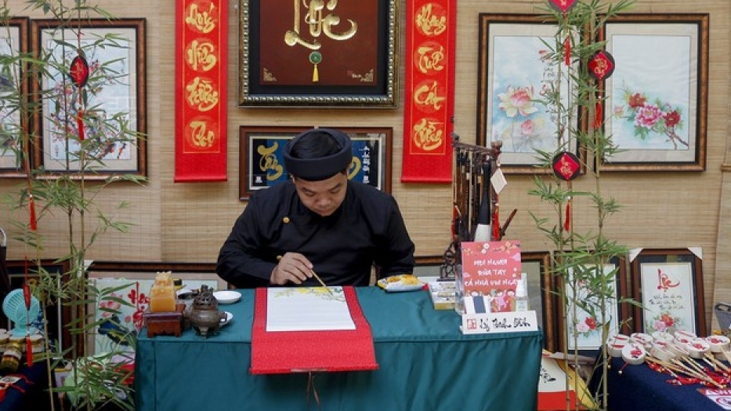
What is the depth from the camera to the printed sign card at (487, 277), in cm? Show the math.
Edge pixels: (491, 241), (491, 312)
True span across the view ≈ 24.3 cm
Span in the image = 312 - 241 = 71 px
Focal length ≈ 710 px
Distance from the camera = focal length · true span / span in the image = 710 · 24.3 / 71 = 243.0 cm
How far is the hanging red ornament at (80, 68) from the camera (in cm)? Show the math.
Edge pixels: (80, 53), (79, 87)
True span across the view ≈ 11.7 cm
Span in the image = √((80 - 79)² + (87 - 53)²) = 34 px
Distance from the camera = focal length · true span / span in the image = 710 · 11.7 / 34 = 244.3 cm
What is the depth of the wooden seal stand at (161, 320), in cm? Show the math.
Edge pixels: (143, 319), (184, 319)
True span across the view ≈ 13.5 cm
Span in the image = 184 - 143 = 41 px
Distance from the camera = focal length · true span / span in the image = 710 · 13.5 / 41 = 233.8 cm
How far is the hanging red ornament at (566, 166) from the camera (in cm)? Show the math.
Edge pixels: (567, 151), (567, 181)
True span across the view ≈ 10.6 cm
Span in the image = 181 - 151 = 30 px
Distance from the camera = focal length · true span / span in the image = 710 · 10.6 / 30 = 250.9 cm
